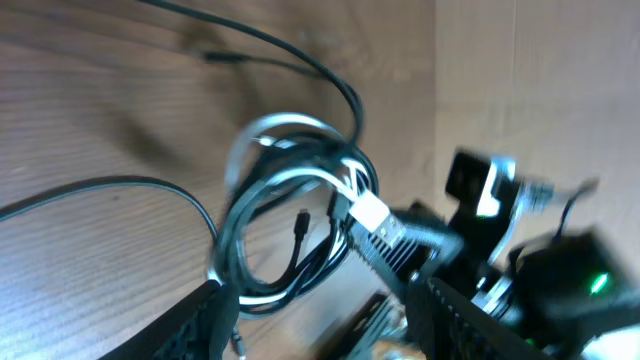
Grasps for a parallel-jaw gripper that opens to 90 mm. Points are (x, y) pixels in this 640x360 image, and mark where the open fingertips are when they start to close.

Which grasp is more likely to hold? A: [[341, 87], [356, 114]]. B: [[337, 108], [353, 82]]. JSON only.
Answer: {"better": "B", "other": "too_narrow"}

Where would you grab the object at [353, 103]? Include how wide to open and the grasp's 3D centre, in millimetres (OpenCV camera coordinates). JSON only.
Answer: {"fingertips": [[342, 116], [355, 87]], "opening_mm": 55, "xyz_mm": [38, -111, 456]}

